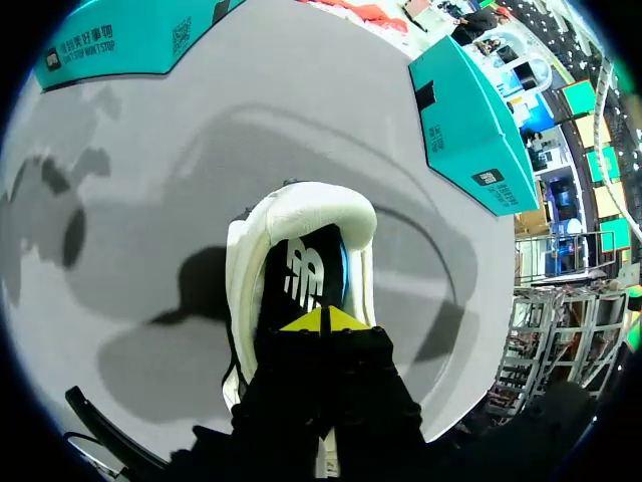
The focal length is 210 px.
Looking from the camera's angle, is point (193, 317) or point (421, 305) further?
point (421, 305)

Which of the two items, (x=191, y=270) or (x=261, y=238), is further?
(x=191, y=270)

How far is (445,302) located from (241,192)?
13.20 inches

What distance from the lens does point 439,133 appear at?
28.5 cm

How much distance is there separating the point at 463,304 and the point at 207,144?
46.7 cm

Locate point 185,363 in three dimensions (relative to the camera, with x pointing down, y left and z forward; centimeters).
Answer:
(11.9, 12.5, 13.5)

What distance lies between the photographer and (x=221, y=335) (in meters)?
0.156

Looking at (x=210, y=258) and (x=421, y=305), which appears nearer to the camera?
(x=210, y=258)

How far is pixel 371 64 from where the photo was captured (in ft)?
0.976

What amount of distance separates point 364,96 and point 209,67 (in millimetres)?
223

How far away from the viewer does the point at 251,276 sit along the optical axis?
103 mm

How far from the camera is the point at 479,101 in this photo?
0.678 feet

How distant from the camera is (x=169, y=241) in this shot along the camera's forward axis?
0.483 ft

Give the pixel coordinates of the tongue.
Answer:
(306, 272)

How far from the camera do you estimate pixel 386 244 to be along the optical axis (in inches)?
9.73

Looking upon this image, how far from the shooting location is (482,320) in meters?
0.369

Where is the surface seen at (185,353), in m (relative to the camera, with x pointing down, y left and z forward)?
(0.109, 0.124, 0.137)

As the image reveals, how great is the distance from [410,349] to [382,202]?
210mm
